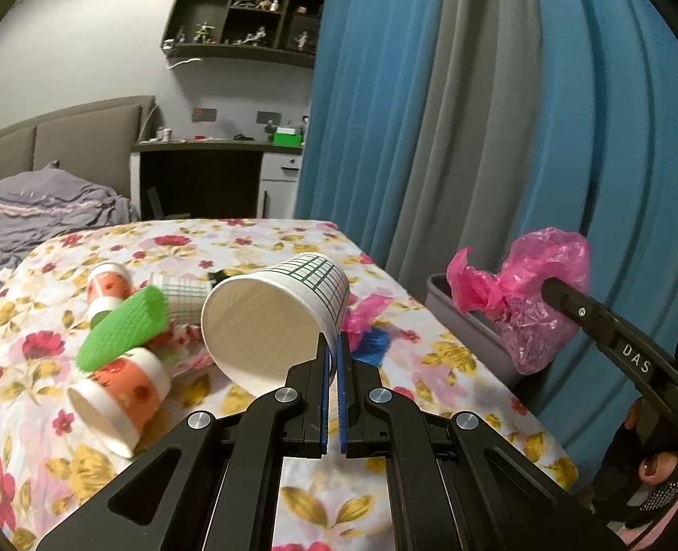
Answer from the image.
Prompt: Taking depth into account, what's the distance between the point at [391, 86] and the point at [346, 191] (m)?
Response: 0.416

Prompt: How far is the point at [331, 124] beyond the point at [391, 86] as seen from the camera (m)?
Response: 0.382

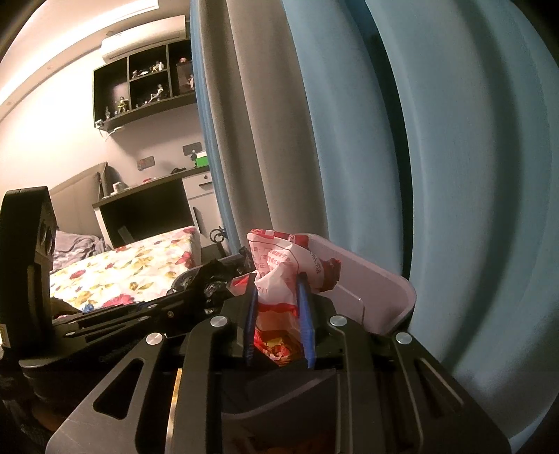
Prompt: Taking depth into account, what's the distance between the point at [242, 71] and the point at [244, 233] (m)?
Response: 0.340

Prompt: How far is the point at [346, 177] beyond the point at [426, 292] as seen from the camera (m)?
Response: 0.102

